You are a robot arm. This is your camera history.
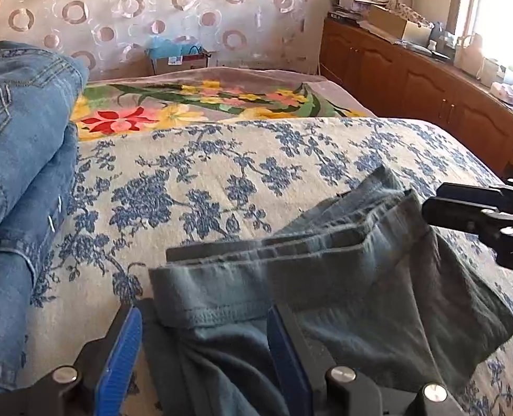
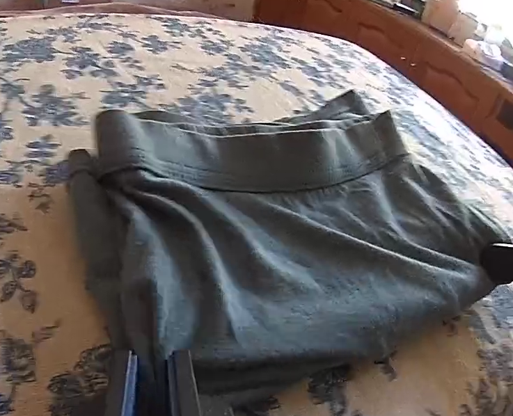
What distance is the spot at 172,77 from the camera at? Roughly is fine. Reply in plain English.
From where the picture was taken, the spot at 172,77 is about 0.32 m away.
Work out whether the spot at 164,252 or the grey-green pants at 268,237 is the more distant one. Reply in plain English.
Of the spot at 164,252 and the grey-green pants at 268,237, the more remote from the camera is the grey-green pants at 268,237.
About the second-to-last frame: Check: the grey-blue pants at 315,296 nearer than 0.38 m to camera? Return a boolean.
True
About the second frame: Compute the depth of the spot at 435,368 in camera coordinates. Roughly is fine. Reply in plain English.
The estimated depth of the spot at 435,368 from the camera is 0.18 m.
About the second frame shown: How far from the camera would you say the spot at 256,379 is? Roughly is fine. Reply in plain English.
From where the picture was taken, the spot at 256,379 is about 0.13 m away.
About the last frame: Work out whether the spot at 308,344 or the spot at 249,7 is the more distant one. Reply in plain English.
Of the pair the spot at 308,344 and the spot at 249,7, the one farther out is the spot at 249,7.
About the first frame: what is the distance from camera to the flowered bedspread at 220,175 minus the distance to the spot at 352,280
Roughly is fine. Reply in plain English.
How much farther the flowered bedspread at 220,175 is than the spot at 352,280 from the camera: 0.10 m.
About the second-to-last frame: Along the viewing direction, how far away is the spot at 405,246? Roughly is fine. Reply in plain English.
The camera is separated from the spot at 405,246 by 0.20 m.
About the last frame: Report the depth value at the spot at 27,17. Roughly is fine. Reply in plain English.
The spot at 27,17 appears at a camera distance of 0.37 m.
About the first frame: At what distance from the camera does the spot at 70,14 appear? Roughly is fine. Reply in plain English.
The estimated depth of the spot at 70,14 from the camera is 1.36 m.
